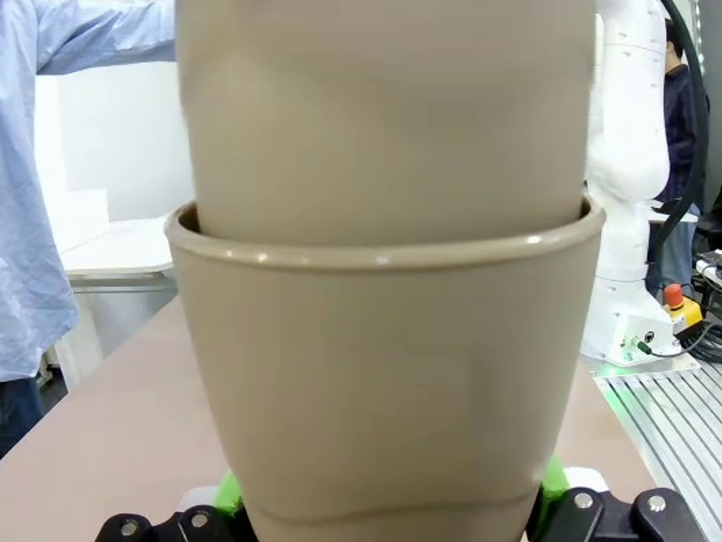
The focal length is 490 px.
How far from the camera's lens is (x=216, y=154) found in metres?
0.066

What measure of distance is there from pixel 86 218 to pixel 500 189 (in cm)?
158.4

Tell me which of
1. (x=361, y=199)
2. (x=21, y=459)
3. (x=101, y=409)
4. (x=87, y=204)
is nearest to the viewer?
(x=361, y=199)

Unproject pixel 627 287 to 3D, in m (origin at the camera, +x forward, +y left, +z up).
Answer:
(0.770, -0.463, -0.025)

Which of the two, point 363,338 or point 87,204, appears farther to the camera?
point 87,204

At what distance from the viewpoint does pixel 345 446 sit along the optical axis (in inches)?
2.79

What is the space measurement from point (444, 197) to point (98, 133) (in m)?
2.329

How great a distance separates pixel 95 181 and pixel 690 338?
87.52 inches

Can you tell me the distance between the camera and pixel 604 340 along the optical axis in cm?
79.5

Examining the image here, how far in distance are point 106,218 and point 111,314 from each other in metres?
0.756

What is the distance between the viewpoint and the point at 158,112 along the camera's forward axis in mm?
2501

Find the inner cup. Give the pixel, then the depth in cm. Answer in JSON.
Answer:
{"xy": [383, 88], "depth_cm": 5.6}

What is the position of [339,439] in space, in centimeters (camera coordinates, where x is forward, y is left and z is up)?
(7.0, 0.3, -2.5)

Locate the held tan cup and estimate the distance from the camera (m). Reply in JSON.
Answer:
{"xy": [383, 402], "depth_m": 0.067}

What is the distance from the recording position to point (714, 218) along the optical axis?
239.6 cm

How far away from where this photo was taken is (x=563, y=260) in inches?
2.54

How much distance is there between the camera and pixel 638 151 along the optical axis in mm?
655

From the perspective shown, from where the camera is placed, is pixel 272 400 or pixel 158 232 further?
pixel 158 232

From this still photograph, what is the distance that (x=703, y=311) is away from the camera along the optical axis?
914 mm
